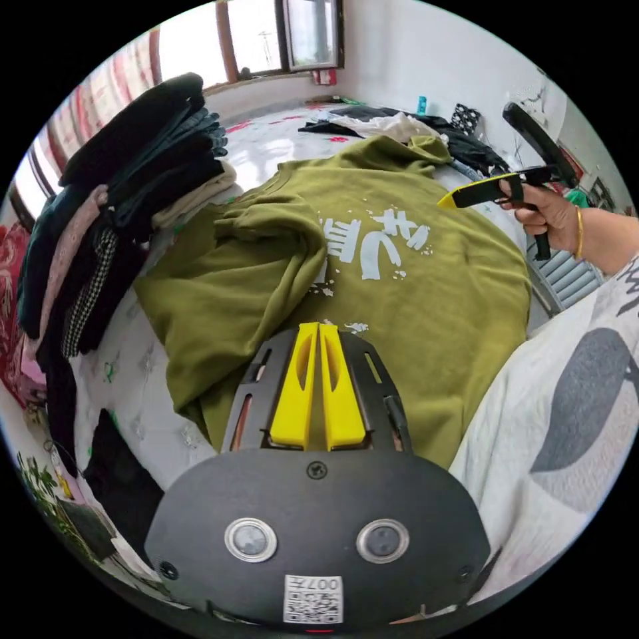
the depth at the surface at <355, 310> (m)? approx. 0.288 m
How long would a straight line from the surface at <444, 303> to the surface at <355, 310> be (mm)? approx. 160 mm
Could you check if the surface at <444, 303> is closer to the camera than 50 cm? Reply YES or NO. YES
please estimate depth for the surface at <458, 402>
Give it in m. approx. 0.212 m
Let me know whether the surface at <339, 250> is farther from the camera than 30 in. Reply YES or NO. NO
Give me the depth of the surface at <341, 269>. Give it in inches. approx. 12.3 in
